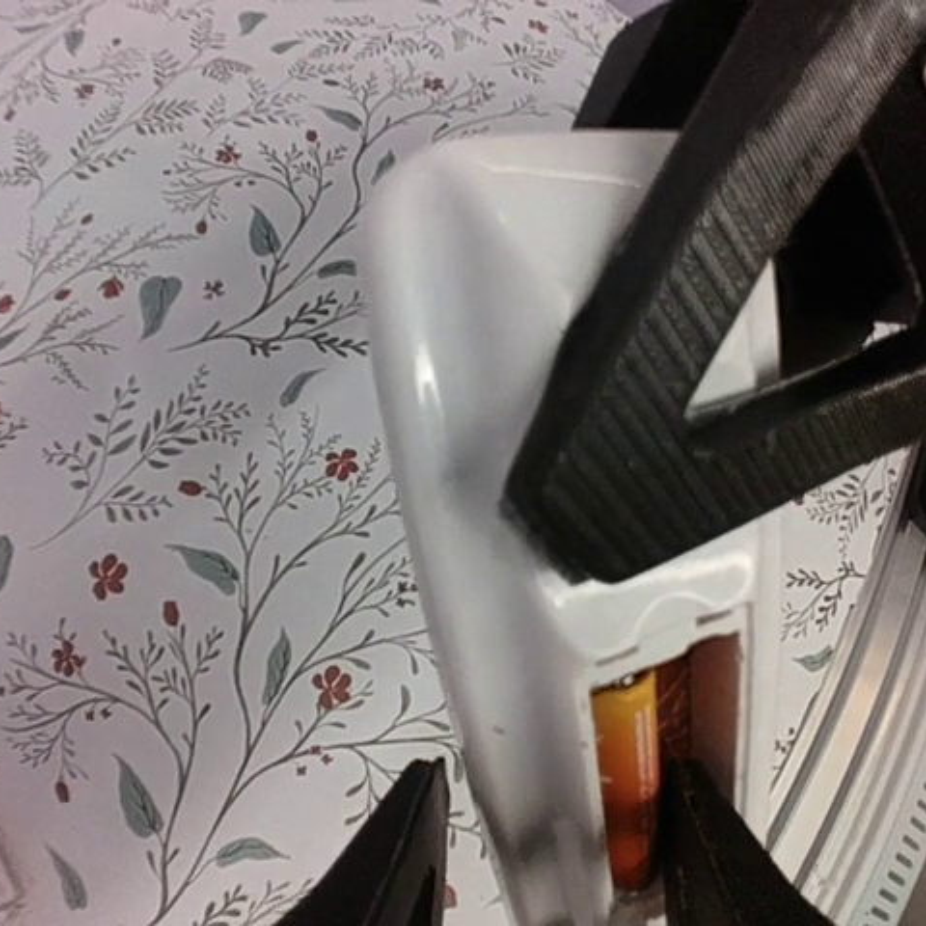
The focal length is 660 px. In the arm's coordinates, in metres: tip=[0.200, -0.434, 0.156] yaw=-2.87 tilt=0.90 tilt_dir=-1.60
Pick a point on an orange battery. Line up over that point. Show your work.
Orange battery: pixel (624, 708)
Where the gripper would land: (554, 794)
Gap right in the picture ≈ -0.001 m
Gap up in the picture ≈ 0.013 m
Picture right, in the arm's axes = (cos(yaw), sin(yaw)) = (cos(-2.87), sin(-2.87)) = (-0.963, -0.268)
Picture up, in the arm's axes = (-sin(yaw), cos(yaw)) = (0.268, -0.963)
Move = gap right × picture right + gap up × picture up = -0.001 × (-0.963, -0.268) + 0.013 × (0.268, -0.963) = (0.004, -0.012) m
Target = tip + move = (0.200, -0.434) + (0.004, -0.012) = (0.204, -0.446) m
Length of the move = √(0.004² + (-0.012)²) = 0.013 m
Lined up already (within 0.02 m)? 0.013 < 0.02, so yes
